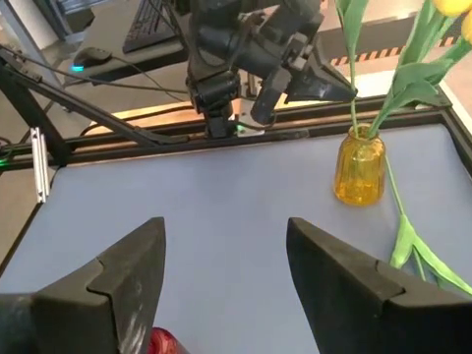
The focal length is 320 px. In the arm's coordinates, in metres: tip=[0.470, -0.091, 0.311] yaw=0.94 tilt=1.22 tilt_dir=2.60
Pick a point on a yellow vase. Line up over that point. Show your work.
Yellow vase: pixel (361, 167)
Where the gripper would land: below the image
Error right in the image ≈ 0.152 m
Error up in the image ≈ 0.247 m
Image right, in the arm's axes = (cos(yaw), sin(yaw)) = (cos(0.94), sin(0.94)) = (0.590, 0.808)
Image up, in the arm's axes = (-sin(yaw), cos(yaw)) = (-0.808, 0.590)
Move = error right × image right + error up × image up = 0.152 × (0.590, 0.808) + 0.247 × (-0.808, 0.590) = (-0.110, 0.269) m
Target = tip + move = (0.470, -0.091) + (-0.110, 0.269) = (0.360, 0.178) m
Distance to move = √((-0.110)² + 0.269²) = 0.291 m
Already lined up (within 0.02 m)? 0.291 ≥ 0.02, so no
